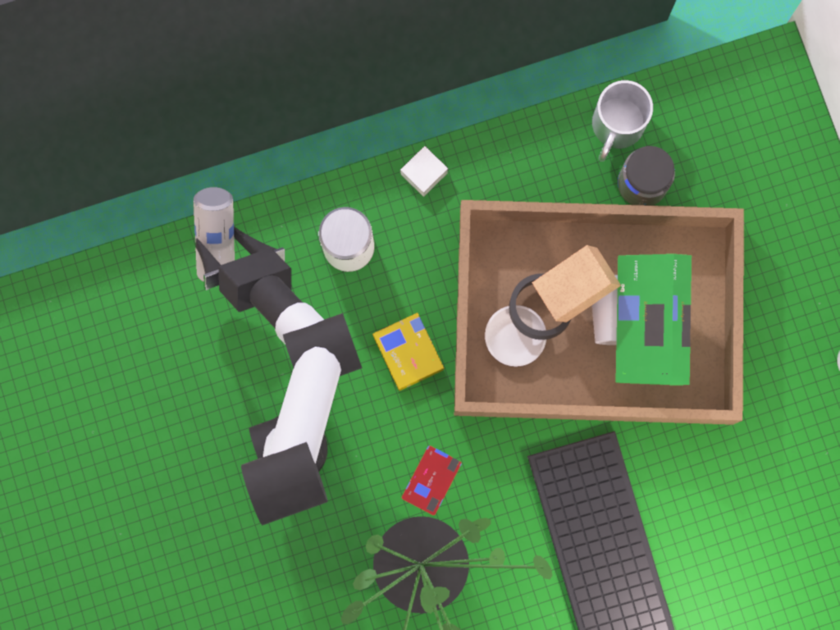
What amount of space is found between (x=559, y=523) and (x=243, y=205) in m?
0.65

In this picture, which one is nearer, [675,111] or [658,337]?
[658,337]

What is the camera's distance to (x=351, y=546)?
241.6 cm

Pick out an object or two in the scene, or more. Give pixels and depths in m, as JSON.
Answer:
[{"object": "keyboard", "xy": [600, 536], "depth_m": 2.402}, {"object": "bowl", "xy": [512, 340], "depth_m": 2.449}]

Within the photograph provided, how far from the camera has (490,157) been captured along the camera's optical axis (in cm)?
249.5

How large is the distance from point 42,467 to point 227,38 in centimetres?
71.1

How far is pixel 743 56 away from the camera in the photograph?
2.52 meters

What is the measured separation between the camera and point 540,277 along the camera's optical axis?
2.36 meters

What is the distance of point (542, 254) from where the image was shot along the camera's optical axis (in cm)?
247.1

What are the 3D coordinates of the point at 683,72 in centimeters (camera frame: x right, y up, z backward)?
(39.0, 35.8, -251.1)

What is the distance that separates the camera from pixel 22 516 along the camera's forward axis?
7.954ft

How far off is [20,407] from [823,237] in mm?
1188

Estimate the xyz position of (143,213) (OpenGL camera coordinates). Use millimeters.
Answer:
(-537, 196, -3296)

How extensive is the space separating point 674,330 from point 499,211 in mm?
305

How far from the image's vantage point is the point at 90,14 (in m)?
2.33

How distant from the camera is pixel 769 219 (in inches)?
97.62
